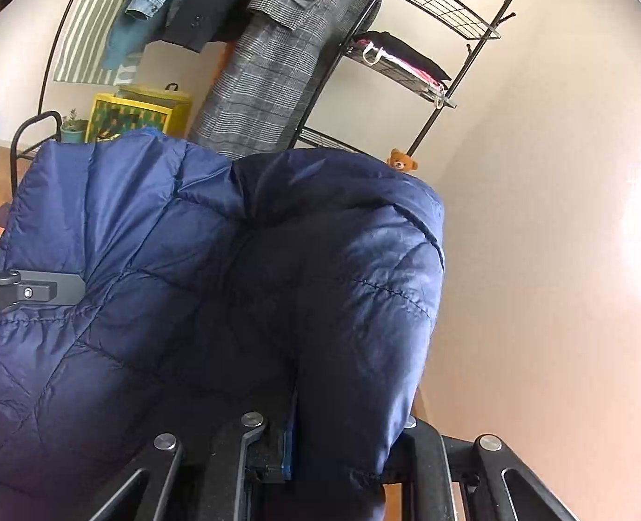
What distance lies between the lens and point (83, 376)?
0.347 feet

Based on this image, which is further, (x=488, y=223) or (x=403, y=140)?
(x=403, y=140)

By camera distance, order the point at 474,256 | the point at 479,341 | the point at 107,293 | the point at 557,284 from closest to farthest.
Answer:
the point at 107,293, the point at 557,284, the point at 479,341, the point at 474,256

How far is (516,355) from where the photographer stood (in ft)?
2.170

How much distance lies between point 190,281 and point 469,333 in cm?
93.5

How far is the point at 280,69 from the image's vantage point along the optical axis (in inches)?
22.12

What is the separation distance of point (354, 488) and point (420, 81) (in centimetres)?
86.9

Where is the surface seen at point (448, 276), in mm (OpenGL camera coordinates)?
(500, -54, -1053)

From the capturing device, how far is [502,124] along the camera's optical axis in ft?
3.130

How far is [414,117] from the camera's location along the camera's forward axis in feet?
3.635

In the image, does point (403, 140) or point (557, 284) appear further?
point (403, 140)

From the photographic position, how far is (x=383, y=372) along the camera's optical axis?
0.249 ft

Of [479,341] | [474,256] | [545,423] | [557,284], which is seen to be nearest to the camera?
[545,423]

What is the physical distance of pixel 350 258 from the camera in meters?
0.105

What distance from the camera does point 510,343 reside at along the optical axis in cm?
69.5

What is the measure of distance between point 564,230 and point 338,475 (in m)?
0.919

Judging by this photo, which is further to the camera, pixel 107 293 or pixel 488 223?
pixel 488 223

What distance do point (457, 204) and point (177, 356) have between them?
48.19 inches

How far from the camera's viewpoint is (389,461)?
63 mm

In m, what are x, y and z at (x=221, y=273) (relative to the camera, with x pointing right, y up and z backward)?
(-0.064, -0.008, -0.177)

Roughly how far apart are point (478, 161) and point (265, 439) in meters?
1.310

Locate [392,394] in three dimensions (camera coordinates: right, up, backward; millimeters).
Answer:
(20, -36, -71)

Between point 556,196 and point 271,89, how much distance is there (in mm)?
879
